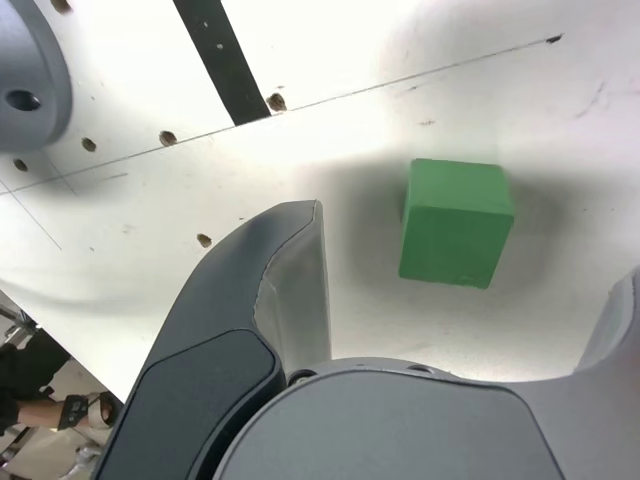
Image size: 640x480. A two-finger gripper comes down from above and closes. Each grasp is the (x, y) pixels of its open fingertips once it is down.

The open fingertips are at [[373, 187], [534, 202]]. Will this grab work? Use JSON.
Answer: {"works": true}

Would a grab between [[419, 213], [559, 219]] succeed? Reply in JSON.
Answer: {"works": false, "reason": "finger_hits_object"}

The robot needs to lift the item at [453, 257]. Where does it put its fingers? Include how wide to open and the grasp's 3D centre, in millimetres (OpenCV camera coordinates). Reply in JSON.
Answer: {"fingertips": [[374, 194], [522, 227]], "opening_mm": 69, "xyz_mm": [60, -14, 181]}

